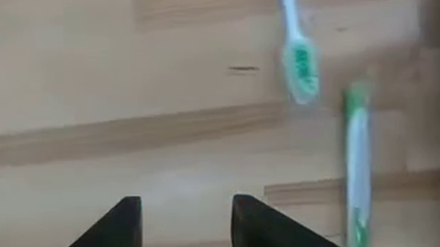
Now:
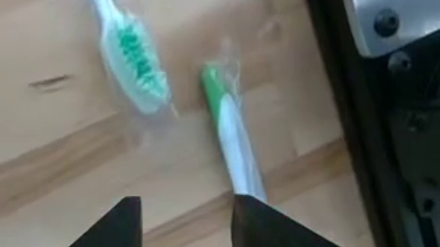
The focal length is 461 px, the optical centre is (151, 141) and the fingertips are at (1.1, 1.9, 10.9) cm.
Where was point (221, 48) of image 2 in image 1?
[366, 74]
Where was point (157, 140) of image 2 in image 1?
[302, 124]
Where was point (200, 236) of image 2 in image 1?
[313, 202]
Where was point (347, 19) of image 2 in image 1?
out of view
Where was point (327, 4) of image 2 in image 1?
out of view
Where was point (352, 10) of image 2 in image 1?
out of view
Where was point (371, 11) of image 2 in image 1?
out of view
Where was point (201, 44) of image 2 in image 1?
[353, 68]
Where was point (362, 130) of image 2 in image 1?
out of view
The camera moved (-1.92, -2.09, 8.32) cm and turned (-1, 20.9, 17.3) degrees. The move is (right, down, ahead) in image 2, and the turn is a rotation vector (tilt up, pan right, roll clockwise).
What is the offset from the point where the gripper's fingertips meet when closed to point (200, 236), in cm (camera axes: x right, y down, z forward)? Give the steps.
In image 1: (313, 202)
Lens distortion: small
With the camera's turn undone = (313, 202) rotated by (1, -20.9, -17.3) degrees = (150, 167)
Disparity in y = 167 − 236 = -69 px
Pixels from centre = 167 − 141 = 26 px
Depth = (focal length × move down − pixels from centre × move ahead) / disparity = (461 × (-2.09) − 26 × 8.32) / (-69) = (-963.49 − 216.32) / (-69) = -1179.81 / (-69) = 17.1 cm
Right of the camera = (x − centre x) × depth / focal length = (200 − 151) × 17.1 / 461 = 1.8 cm
Down from the camera = (y − centre y) × depth / focal length = (236 − 141) × 17.1 / 461 = 3.5 cm
Offset = (right, down, depth) − fingertips = (1.8, 3.5, 17.1) − (1.1, 1.9, 10.9) = (0.7, 1.6, 6.2) cm
If I closed now, would that point be between the fingertips? no
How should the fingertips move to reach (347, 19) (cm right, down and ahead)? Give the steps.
In image 1: out of view, so can't triangulate
Estimated depth ≈ 15.7 cm
Right of the camera = (x − centre x) × depth / focal length = (347 − 151) × 15.7 / 461 = 6.7 cm
Down from the camera = (y − centre y) × depth / focal length = (19 − 141) × 15.7 / 461 = -4.2 cm
Offset = (right, down, depth) − fingertips = (6.7, -4.2, 15.7) − (1.1, 1.9, 10.9) = (5.6, -6.1, 4.8) cm
If I closed now, would that point be between the fingertips? no
